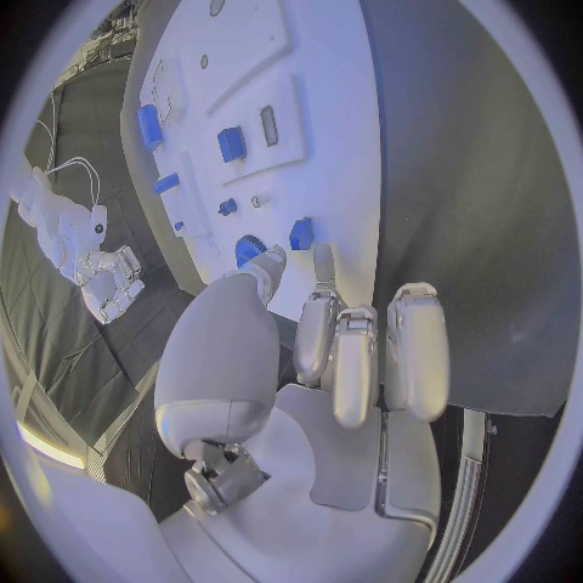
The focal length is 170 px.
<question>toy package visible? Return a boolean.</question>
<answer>False</answer>
<question>closest to cam between pixel column 324, row 233 and pixel column 429, row 177? Answer in a sentence.</question>
<answer>That's pixel column 429, row 177.</answer>
<question>Estimate depth: pixel column 390, row 254. Answer in a sentence.</question>
<answer>It's 0.114 m away.</answer>
